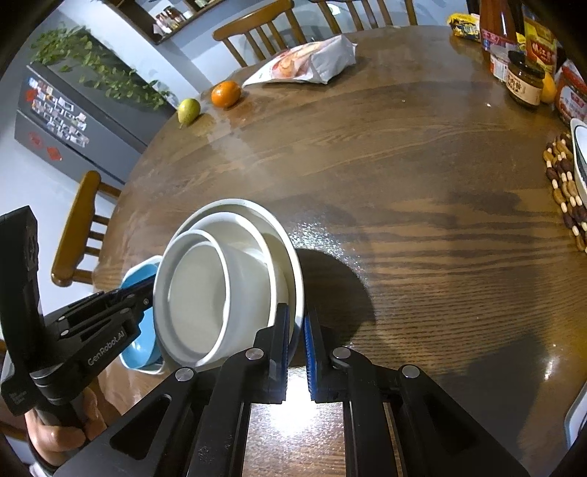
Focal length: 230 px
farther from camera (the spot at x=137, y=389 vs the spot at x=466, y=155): The spot at x=137, y=389
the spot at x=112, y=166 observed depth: 1.074 meters
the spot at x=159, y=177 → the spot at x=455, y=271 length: 0.515 meters
